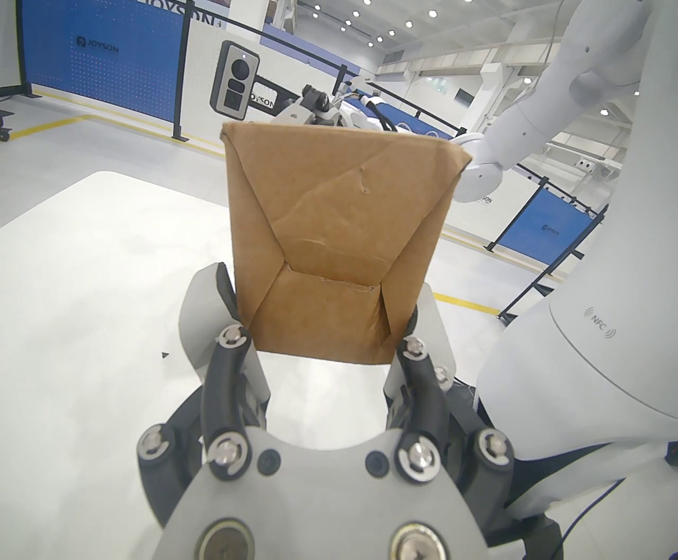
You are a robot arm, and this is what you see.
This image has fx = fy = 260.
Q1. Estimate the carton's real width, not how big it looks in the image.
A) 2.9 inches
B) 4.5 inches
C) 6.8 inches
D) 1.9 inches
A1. A) 2.9 inches

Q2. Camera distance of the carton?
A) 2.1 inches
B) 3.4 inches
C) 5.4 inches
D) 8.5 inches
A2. B) 3.4 inches

